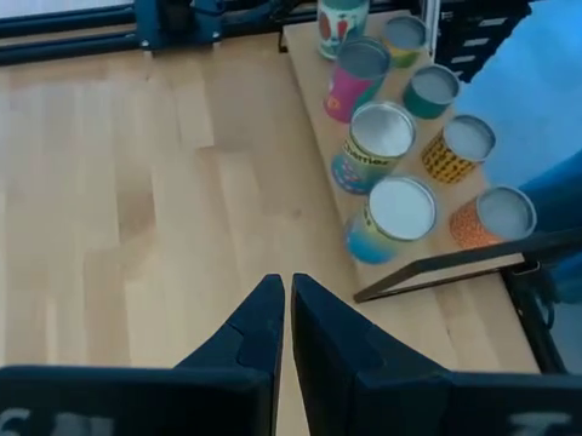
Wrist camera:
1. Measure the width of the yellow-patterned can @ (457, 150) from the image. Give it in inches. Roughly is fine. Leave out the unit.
2
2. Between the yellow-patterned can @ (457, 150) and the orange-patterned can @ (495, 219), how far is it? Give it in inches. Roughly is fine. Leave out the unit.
3
